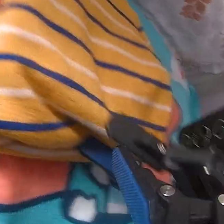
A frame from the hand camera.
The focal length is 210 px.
* **the folded yellow garment near 64,54 observed depth (cm):** 14
* **camera depth of the spot at 194,209 (cm):** 8
* **distance from camera to the spot at 30,77 (cm):** 12
* **the spot at 173,64 camera depth (cm):** 54
* **the spot at 195,204 depth (cm):** 8
* **the spot at 45,75 z distance from camera (cm):** 12
* **Distance (the folded yellow garment near 64,54, the spot at 195,204) (cm):** 12
* **the spot at 104,110 z distance from camera (cm):** 16
